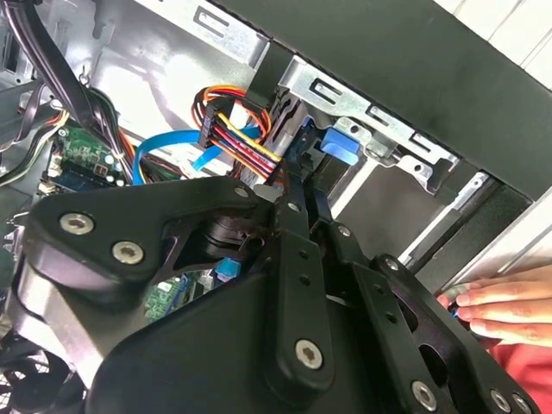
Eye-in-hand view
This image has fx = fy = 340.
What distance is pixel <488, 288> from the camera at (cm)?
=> About 37.1 centimetres from the camera.
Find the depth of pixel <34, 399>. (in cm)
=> Its depth is about 31.2 centimetres.
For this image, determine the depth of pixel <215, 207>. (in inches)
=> Somewhere near 3.9 inches.
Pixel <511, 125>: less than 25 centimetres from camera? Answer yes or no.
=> Yes.
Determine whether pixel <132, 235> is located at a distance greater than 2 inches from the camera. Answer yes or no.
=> Yes.
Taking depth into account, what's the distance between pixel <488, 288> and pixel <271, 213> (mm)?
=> Roughly 354 millimetres in a straight line.
